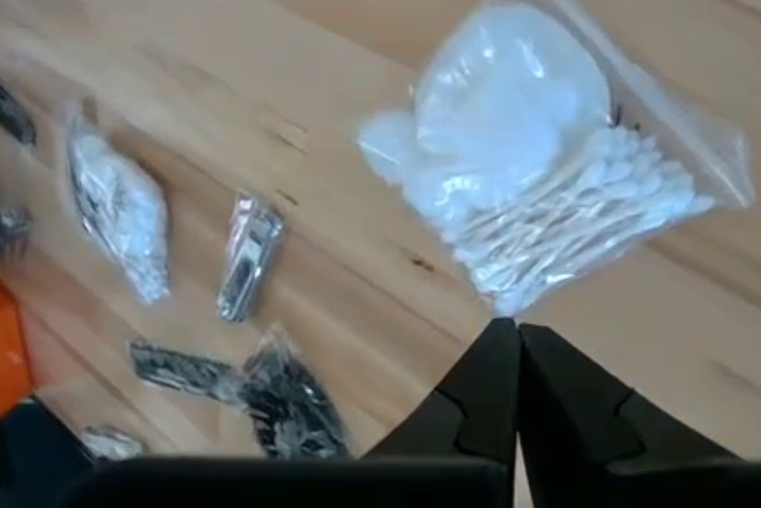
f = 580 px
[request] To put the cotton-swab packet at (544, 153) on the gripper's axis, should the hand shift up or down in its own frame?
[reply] up
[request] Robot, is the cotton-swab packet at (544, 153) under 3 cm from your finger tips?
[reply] no
